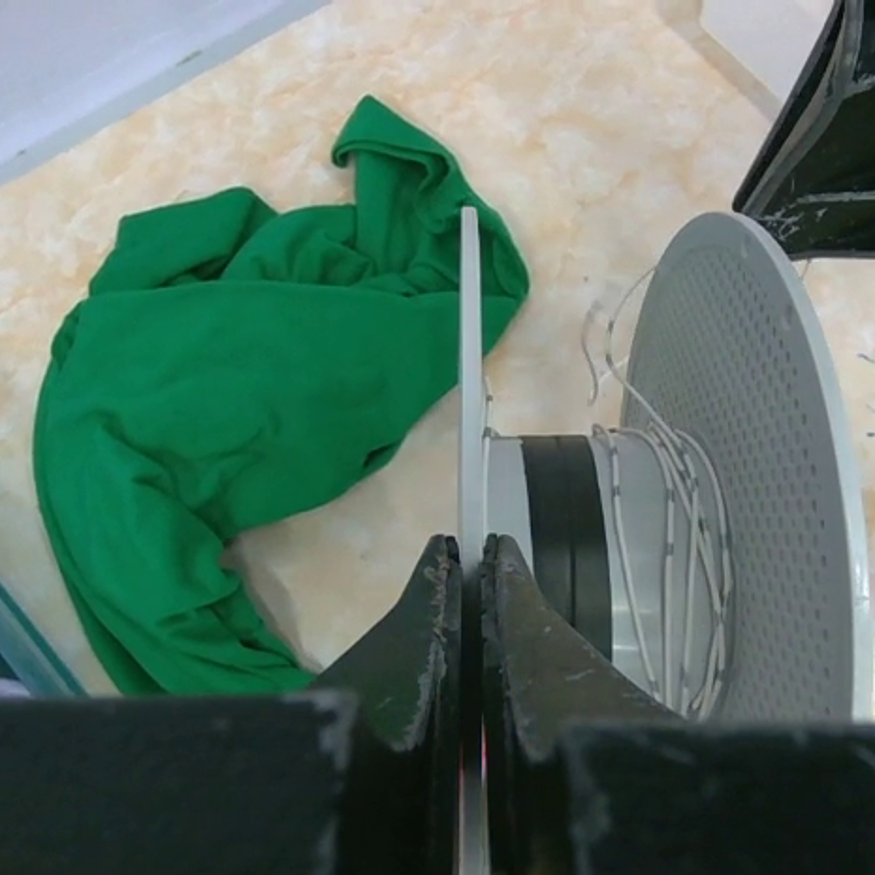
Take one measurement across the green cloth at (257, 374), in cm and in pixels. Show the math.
True span ≈ 30.6 cm
Edges: (98, 654), (401, 121)
Span in pixels = √((401 - 98)² + (654 - 121)²) = 613 px
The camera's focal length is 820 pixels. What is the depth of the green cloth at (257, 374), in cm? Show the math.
Depth = focal length × true span / span in pixels = 820 × 30.6 / 613 = 40.9 cm
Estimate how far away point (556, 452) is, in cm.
20.2
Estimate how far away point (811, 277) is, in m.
0.43
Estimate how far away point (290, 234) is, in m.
0.41
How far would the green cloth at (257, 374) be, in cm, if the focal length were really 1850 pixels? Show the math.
Depth = focal length × true span / span in pixels = 1850 × 30.6 / 613 = 92.3 cm
